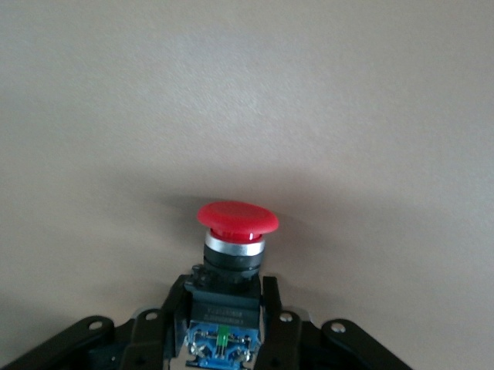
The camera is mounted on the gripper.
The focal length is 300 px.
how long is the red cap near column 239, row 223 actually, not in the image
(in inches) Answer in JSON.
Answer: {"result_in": 1.6}
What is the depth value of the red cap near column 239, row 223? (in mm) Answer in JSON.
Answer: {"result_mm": 145}
